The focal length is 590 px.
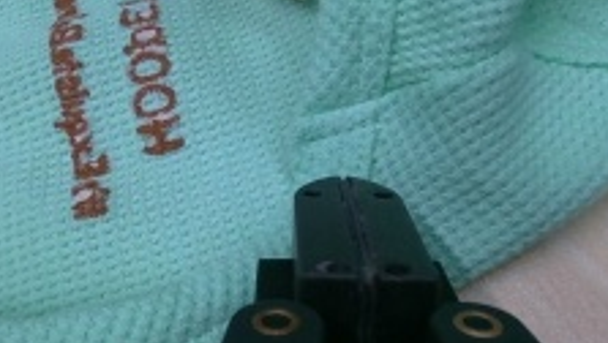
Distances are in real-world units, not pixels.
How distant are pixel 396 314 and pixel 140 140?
6.0 cm

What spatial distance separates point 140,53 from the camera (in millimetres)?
120

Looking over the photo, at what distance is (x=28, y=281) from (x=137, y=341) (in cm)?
2.2

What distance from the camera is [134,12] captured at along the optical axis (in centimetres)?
12.7

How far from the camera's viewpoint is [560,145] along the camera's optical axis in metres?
0.10

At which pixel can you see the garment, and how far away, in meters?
(44,61), 0.120 meters

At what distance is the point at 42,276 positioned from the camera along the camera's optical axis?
0.310 feet

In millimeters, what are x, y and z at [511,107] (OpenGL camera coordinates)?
(33, 10, -95)

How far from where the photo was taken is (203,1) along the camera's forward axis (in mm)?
127

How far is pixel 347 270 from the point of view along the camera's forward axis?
0.242ft

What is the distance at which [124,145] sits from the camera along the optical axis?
0.11 m

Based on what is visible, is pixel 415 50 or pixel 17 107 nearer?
pixel 415 50

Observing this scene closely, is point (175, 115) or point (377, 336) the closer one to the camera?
point (377, 336)

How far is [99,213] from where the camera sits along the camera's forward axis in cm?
9.8

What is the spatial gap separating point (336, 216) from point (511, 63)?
3.7cm

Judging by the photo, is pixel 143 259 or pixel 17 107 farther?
pixel 17 107

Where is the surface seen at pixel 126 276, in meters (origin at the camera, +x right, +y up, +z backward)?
(-0.028, -0.017, -0.094)
